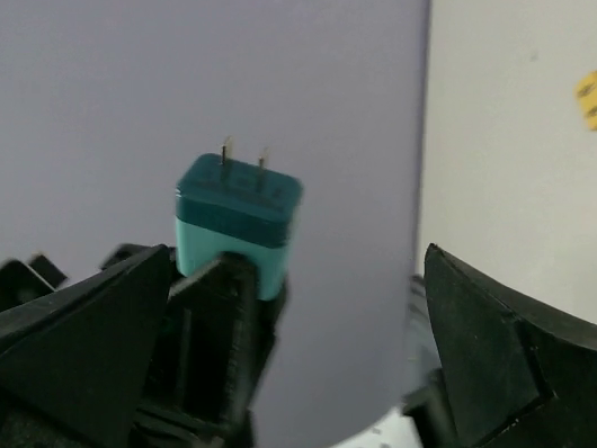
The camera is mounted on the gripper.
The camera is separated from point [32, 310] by 9.5 centimetres.
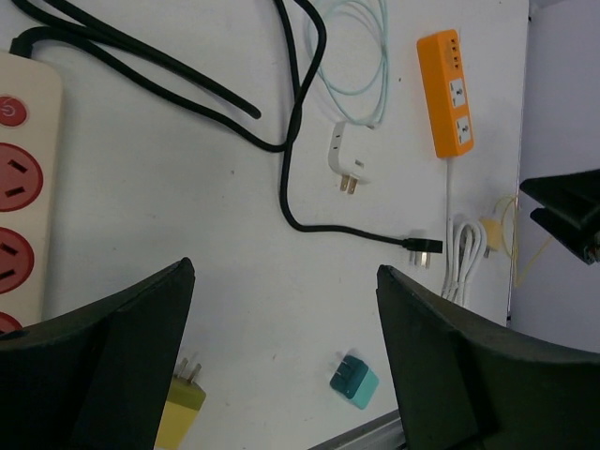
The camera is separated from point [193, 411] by 27.5 centimetres.
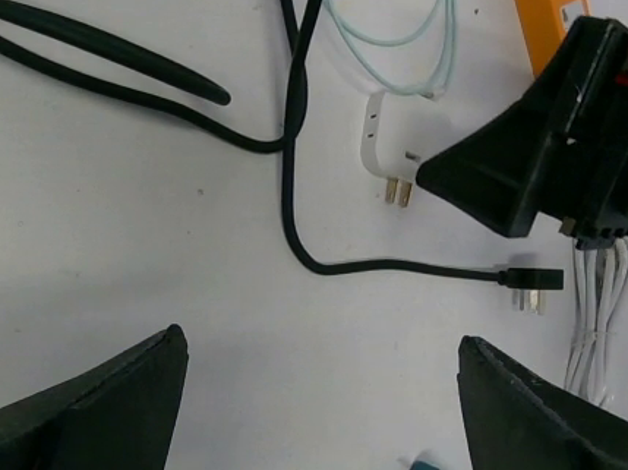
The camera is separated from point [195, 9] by 31.2 centimetres.
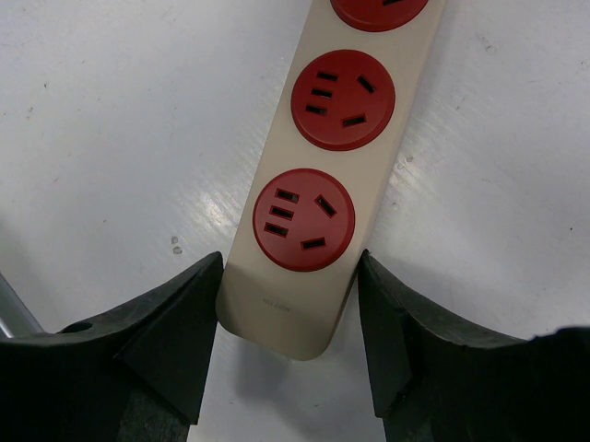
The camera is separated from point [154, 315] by 8.6 centimetres.
